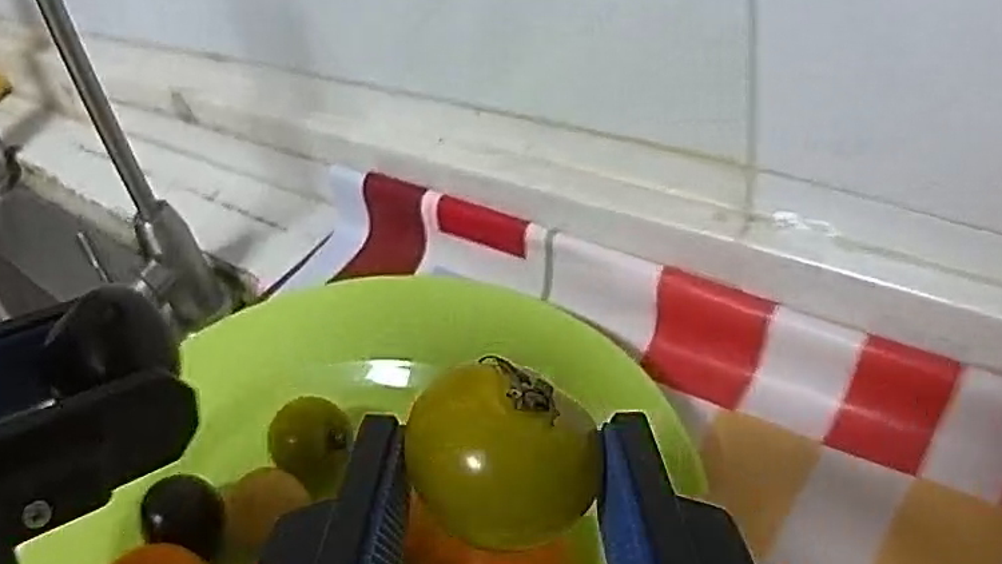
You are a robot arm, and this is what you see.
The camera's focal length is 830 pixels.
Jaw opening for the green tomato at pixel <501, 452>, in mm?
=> 27 mm
